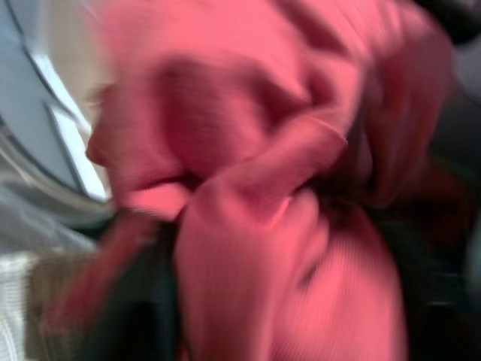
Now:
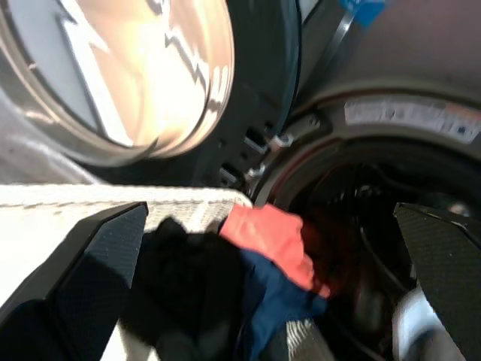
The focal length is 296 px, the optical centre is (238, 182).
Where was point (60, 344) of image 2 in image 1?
on the gripper
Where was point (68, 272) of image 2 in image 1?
on the gripper
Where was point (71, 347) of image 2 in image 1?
on the gripper
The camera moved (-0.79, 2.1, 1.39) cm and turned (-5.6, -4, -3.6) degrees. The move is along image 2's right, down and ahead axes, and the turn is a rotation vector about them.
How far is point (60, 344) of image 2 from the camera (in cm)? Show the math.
Match in image 1: it moves with the camera, so can't triangulate
Estimated depth ≈ 6.4 cm
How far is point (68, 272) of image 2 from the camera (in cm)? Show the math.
Match in image 1: it moves with the camera, so can't triangulate
Estimated depth ≈ 6.8 cm
